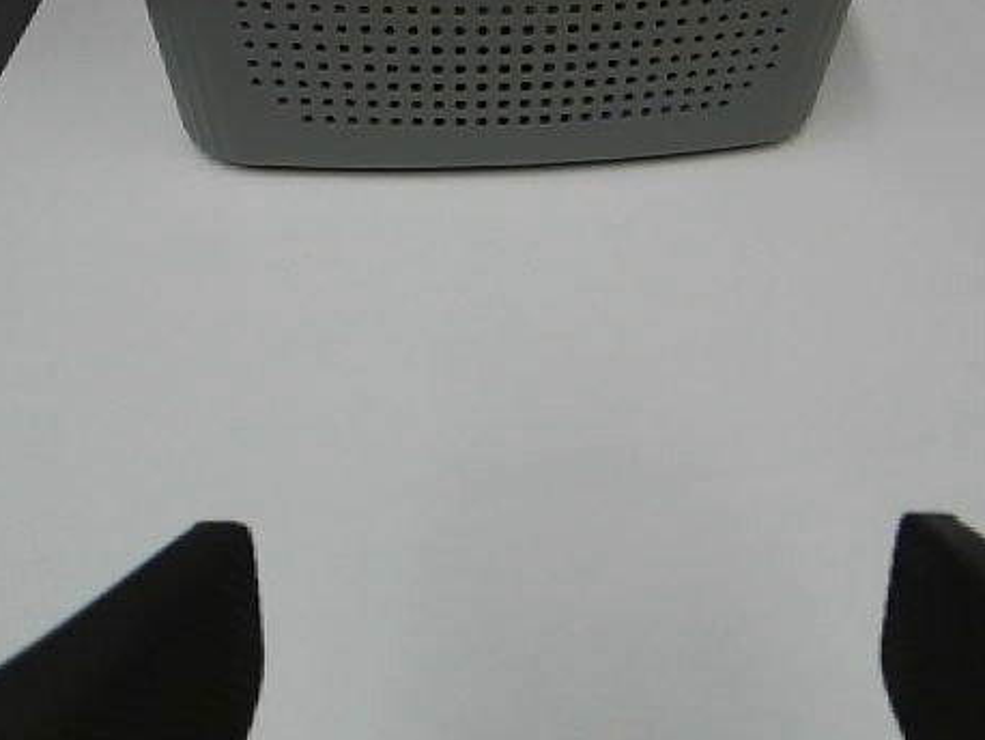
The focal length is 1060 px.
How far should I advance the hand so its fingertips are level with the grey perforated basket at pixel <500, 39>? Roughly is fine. Still 39 centimeters.
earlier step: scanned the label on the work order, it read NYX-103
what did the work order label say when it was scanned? the work order label read NYX-103.
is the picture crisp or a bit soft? a bit soft and grainy
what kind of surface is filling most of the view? a plain, pale, flat surface
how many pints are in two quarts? there are four pints in two quarts.
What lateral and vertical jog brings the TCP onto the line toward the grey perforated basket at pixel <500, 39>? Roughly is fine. It needs 3 centimeters left and 2 centimeters up.
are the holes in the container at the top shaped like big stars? no, they're small and squarish
